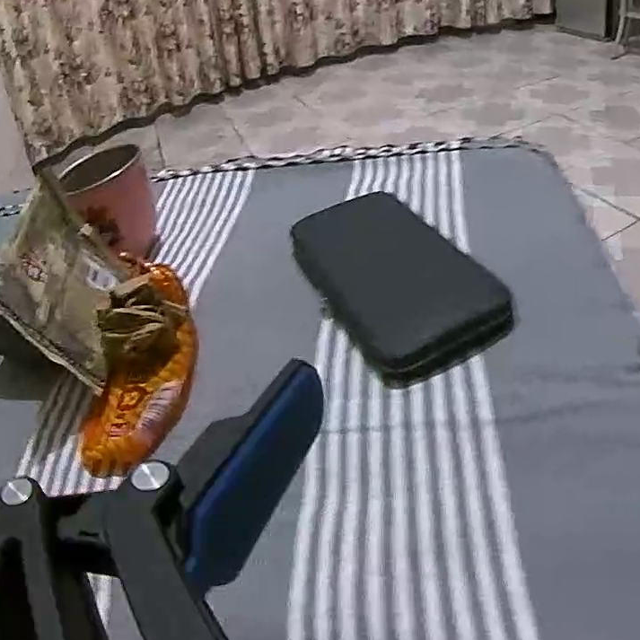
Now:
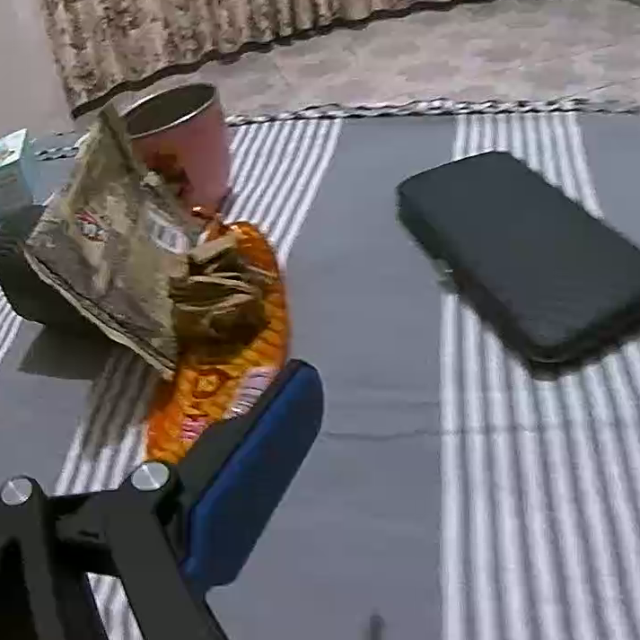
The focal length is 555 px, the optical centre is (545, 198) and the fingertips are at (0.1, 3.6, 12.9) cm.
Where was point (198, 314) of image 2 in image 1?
[121, 340]
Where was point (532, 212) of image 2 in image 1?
[402, 245]
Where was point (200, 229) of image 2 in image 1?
[128, 271]
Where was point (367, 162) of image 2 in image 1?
[272, 208]
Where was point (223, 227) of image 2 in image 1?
[143, 268]
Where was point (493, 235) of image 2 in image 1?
[363, 267]
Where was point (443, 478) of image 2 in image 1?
[306, 470]
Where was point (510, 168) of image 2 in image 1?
[388, 207]
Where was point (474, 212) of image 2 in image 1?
[350, 248]
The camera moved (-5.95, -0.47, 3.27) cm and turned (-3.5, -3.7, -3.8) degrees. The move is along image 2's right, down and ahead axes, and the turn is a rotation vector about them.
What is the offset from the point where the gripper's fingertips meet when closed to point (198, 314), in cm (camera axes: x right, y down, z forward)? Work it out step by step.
Same point in image 1: (121, 340)
Lens distortion: too large to triangulate
Estimated depth ≈ 20.5 cm
Right of the camera ≈ -15.2 cm
Down from the camera ≈ 5.1 cm
Offset = (right, down, depth) − fingertips = (-15.2, 5.1, 20.5) − (0.1, 3.6, 12.9) = (-15.3, 1.5, 7.6) cm
Between the fingers? no
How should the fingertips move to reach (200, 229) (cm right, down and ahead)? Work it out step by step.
Same point in image 1: (128, 271)
Lens distortion: too large to triangulate
Estimated depth ≈ 26.8 cm
Right of the camera ≈ -19.4 cm
Down from the camera ≈ 1.7 cm
Offset = (right, down, depth) − fingertips = (-19.4, 1.7, 26.8) − (0.1, 3.6, 12.9) = (-19.5, -1.9, 13.9) cm
Between the fingers? no
